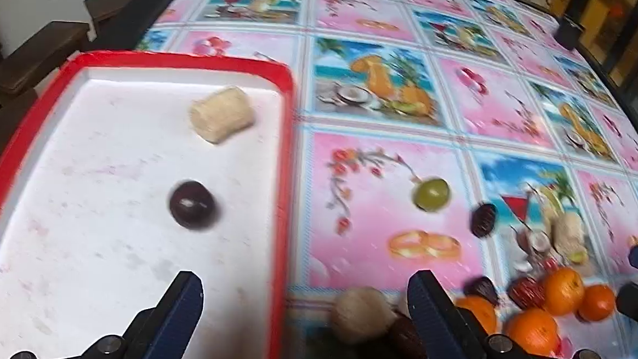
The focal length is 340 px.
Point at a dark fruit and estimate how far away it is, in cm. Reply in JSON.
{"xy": [191, 204], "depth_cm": 18.5}
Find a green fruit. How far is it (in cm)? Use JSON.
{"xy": [432, 194], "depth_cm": 22.1}
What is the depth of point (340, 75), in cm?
31.8
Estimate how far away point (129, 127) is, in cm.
23.8
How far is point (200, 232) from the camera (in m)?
0.198
